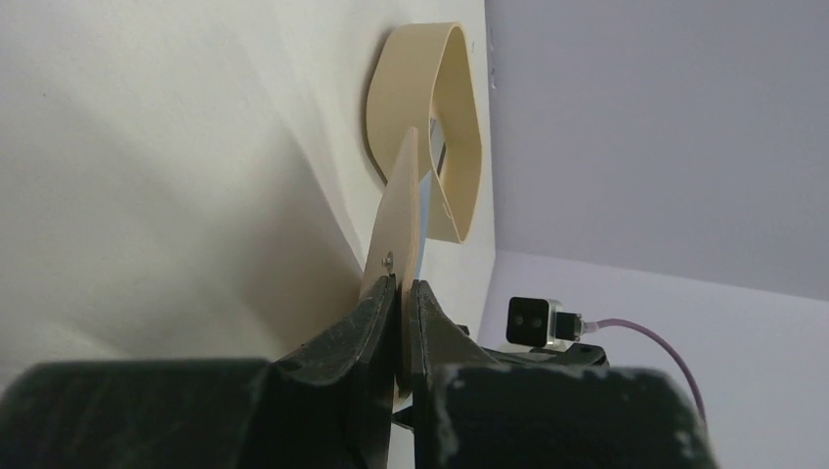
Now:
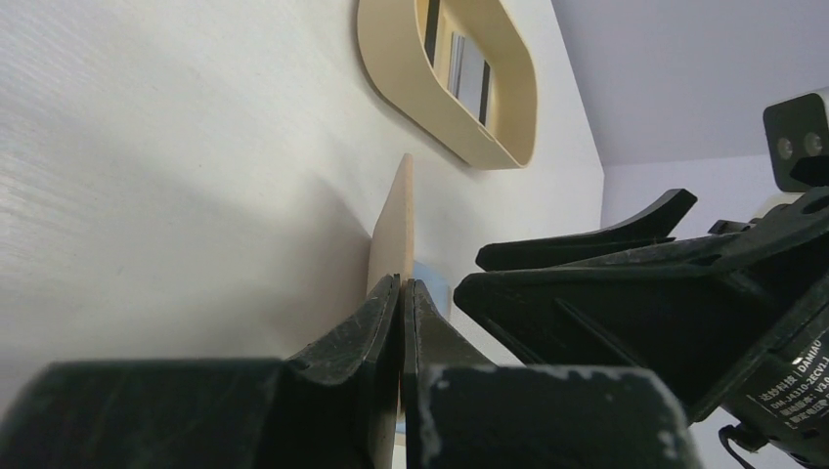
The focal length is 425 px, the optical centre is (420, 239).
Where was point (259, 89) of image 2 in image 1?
[290, 129]
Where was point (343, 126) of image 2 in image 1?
[339, 177]
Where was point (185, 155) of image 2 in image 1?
[222, 178]
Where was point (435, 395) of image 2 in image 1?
on the gripper
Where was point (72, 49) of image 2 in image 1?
[166, 58]
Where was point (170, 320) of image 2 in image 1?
[169, 343]
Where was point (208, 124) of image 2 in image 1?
[247, 153]
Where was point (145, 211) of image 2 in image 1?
[178, 226]
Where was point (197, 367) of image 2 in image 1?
on the gripper
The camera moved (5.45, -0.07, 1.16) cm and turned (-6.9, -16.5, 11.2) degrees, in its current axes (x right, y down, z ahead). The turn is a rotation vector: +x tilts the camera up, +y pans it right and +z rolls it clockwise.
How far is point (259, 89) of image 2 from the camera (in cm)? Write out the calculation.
Same point in image 1: (290, 129)
Lens distortion: small
With the camera's turn undone = (290, 129) rotated by (6.9, 16.5, -11.2) degrees = (390, 95)
Disparity in x = 390 - 259 = 131 px
Pixels from centre = 390 - 420 = -30 px
Depth = (focal length * move right - pixels from centre * move ahead) / disparity = (425 * 5.45 - (-30) * 1.16) / 131 = (2316.25 - (-34.8)) / 131 = 2351.05 / 131 = 17.9 cm
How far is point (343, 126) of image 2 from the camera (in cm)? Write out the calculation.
Same point in image 1: (339, 177)
Lens distortion: small
With the camera's turn undone = (339, 177) rotated by (6.9, 16.5, -11.2) degrees = (446, 130)
Disparity in x = 446 - 343 = 103 px
Pixels from centre = 446 - 420 = 26 px
Depth = (focal length * move right - pixels from centre * move ahead) / disparity = (425 * 5.45 - 26 * 1.16) / 103 = (2316.25 - 30.16) / 103 = 2286.09 / 103 = 22.2 cm
